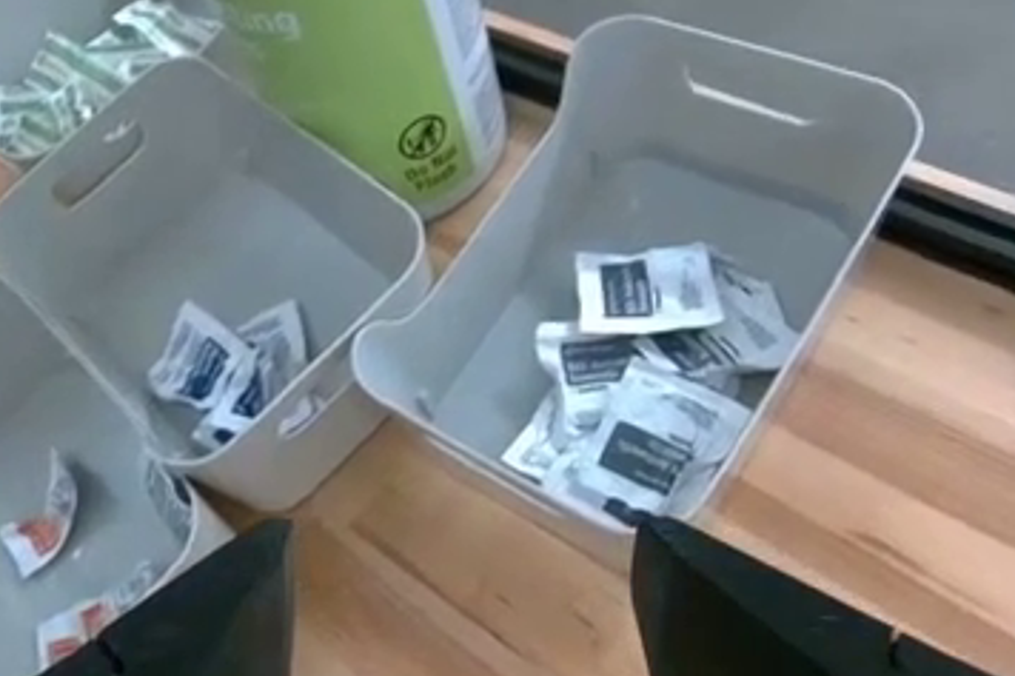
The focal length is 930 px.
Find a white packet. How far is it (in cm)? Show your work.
Pixel: (642, 292)
Edge pixels: (580, 294), (714, 286)
Size in pixels = √((714 - 580)² + (294 - 286)²) = 134 px
Physical size ≈ 5.4 cm
Depth = focal length × physical size / size in pixels = 930 × 5.4 / 134 = 37.5 cm
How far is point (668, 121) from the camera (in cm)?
40.5
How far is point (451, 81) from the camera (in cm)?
39.6
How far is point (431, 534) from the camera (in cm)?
38.7
